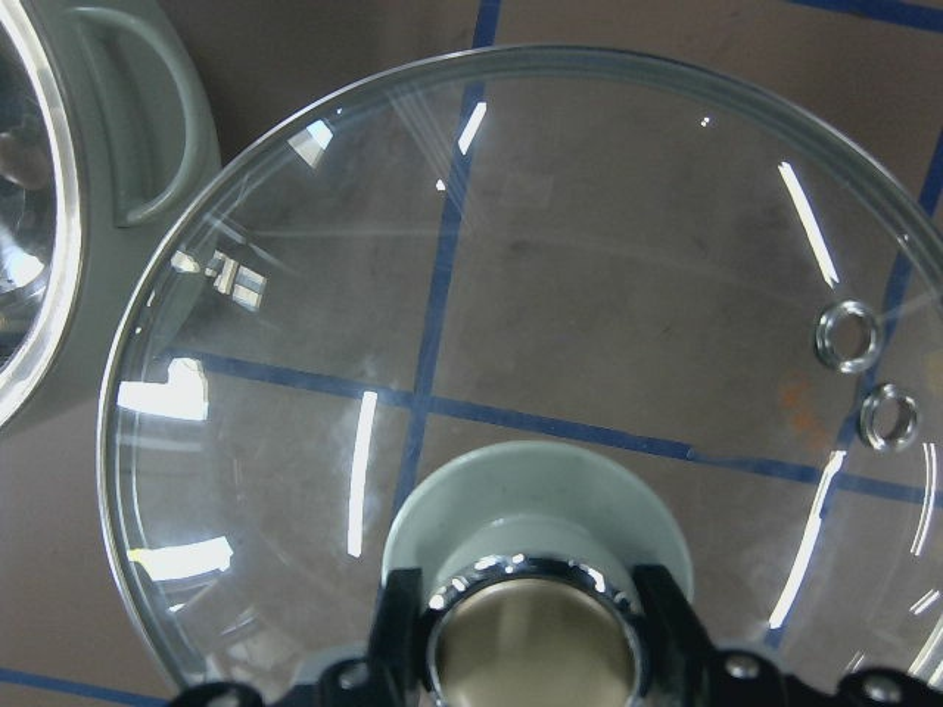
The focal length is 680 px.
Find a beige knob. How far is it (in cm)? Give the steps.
Pixel: (528, 641)
Opposite edges: (433, 642), (628, 642)
Span in pixels = 628 - 433 = 195 px
Physical span ≈ 3.7 cm
Distance from the camera = focal length · physical span / span in pixels = 680 · 3.7 / 195 = 12.9 cm
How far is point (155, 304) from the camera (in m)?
0.193
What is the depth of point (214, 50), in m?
0.340
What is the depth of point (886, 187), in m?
0.198
